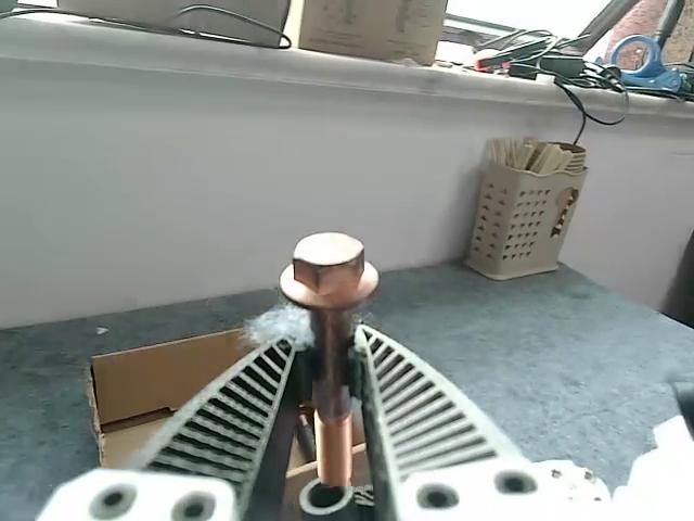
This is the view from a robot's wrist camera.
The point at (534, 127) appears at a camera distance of 27.9 in.
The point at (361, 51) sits 21.1 in from the camera.
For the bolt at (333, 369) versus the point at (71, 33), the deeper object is the point at (71, 33).
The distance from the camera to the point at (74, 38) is 14.6 in.
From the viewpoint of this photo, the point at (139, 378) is 14.4 in away.
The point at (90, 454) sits 13.4 in from the camera.
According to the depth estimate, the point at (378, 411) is 3.8 in from the camera.
